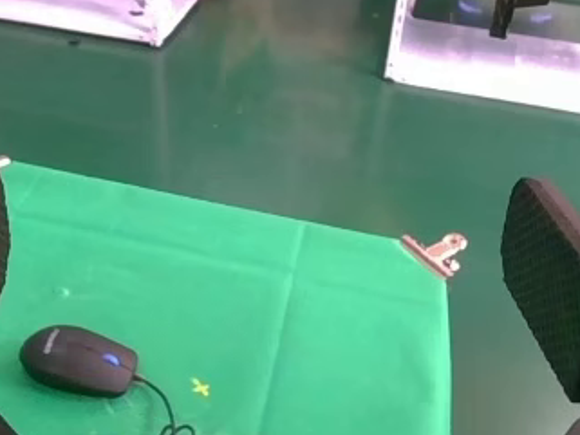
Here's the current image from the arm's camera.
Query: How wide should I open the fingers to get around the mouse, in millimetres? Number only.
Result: 54
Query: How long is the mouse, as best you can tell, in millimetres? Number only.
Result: 100
